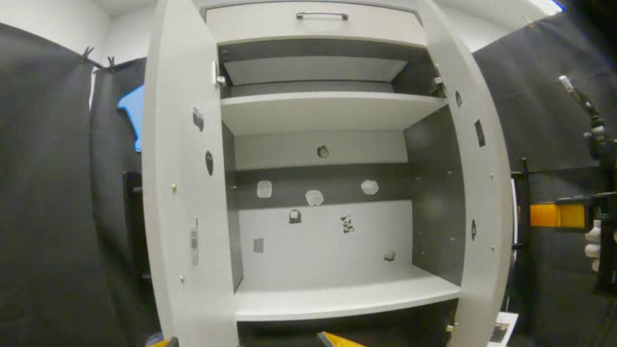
**Distance of the point at x=461, y=208 from the lens?**
48.0 cm

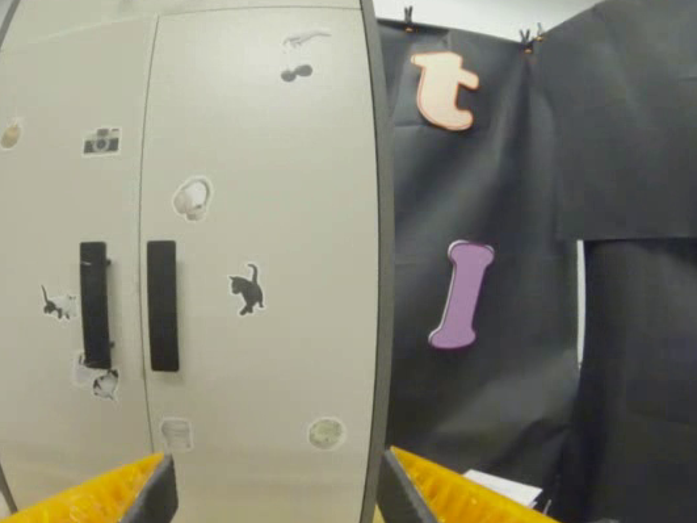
**Distance of the point at x=548, y=455 from the lens?**
103.4 cm

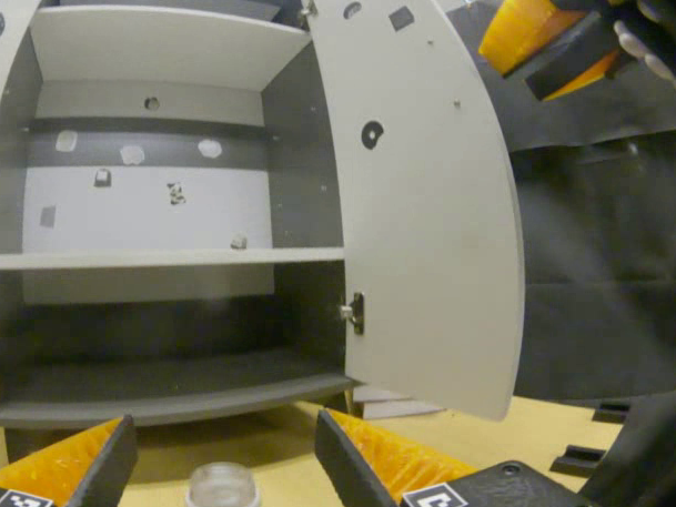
**Distance of the point at x=478, y=379 from the lens?**
29.8 cm

